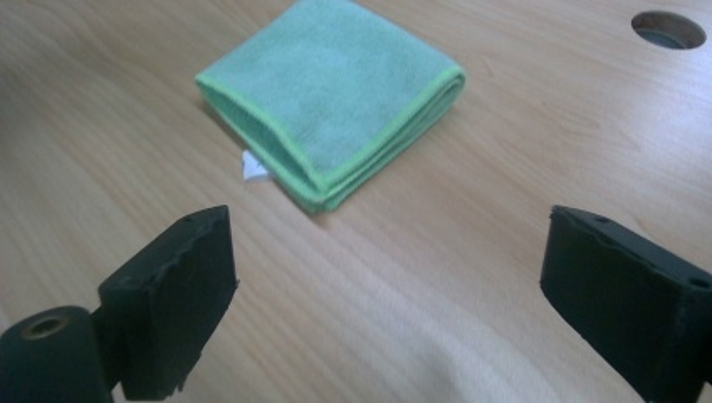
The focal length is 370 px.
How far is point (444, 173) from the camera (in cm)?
20.8
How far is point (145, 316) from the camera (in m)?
0.060
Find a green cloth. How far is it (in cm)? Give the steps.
Pixel: (333, 88)
Edges: (253, 152), (398, 27)
Size in pixels = √((398 - 253)² + (152 - 27)²) = 191 px
Real size ≈ 11.7 cm
Distance = focal length · real size / size in pixels = 370 · 11.7 / 191 = 22.7 cm
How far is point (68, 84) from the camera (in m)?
0.256
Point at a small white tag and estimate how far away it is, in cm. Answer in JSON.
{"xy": [256, 172], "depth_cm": 20.8}
